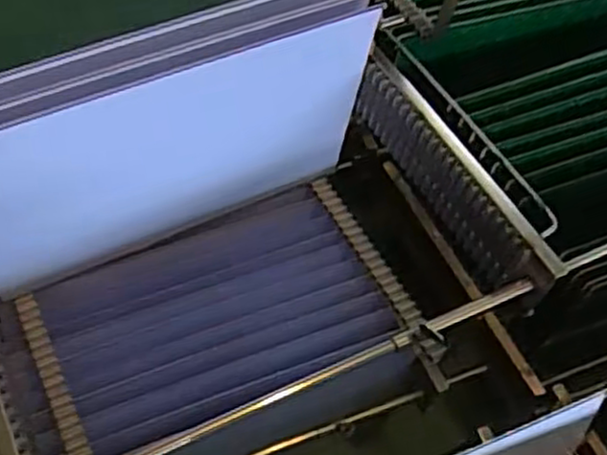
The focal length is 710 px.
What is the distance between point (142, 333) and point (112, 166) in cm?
22.3

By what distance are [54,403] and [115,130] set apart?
312 mm

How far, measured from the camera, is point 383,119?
0.839m

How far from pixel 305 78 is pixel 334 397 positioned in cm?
41.2

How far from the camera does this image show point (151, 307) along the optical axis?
0.849 metres

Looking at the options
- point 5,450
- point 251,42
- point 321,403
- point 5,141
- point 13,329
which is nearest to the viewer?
point 5,450

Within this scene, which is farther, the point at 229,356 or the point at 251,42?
the point at 229,356

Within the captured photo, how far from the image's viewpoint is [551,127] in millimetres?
961

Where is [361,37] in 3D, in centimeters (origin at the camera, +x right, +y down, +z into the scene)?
(5.6, -19.9, 76.4)

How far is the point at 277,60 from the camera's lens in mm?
703

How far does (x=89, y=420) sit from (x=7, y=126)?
0.346 m

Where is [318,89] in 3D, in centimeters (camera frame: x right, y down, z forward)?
(1.3, -14.6, 76.3)

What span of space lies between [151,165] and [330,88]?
210mm

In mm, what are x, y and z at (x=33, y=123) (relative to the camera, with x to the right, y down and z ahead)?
(-250, -97, 627)

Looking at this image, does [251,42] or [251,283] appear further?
[251,283]

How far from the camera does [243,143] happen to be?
0.769 m

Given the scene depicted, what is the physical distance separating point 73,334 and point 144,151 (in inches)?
10.02

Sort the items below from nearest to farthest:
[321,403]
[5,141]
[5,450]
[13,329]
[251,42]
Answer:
[5,450]
[5,141]
[251,42]
[13,329]
[321,403]

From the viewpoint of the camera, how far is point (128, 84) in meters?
0.662

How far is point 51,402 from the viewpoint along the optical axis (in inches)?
29.46

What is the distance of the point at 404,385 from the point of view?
0.947 m

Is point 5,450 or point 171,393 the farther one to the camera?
point 171,393

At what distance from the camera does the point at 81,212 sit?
2.444ft
